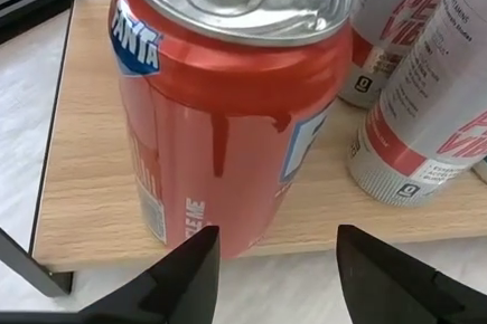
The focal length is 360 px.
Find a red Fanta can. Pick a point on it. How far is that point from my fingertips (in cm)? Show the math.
Where the fingertips would meet: at (276, 239), depth ~ 11.0 cm
Red Fanta can: at (231, 39), depth ~ 7.4 cm
Forward = object depth - fingertip depth = 7.4 - 11.0 = -3.6 cm
Right of the fingertips ~ -1.3 cm
Down from the fingertips ~ -4.7 cm
Straight-line distance = sqrt(forward**2 + right**2 + down**2) = sqrt((-3.6)**2 + (-1.3)**2 + (-4.7)**2) = 6.1 cm
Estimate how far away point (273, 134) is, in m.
0.09
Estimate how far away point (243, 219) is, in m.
0.13
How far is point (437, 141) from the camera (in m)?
0.16
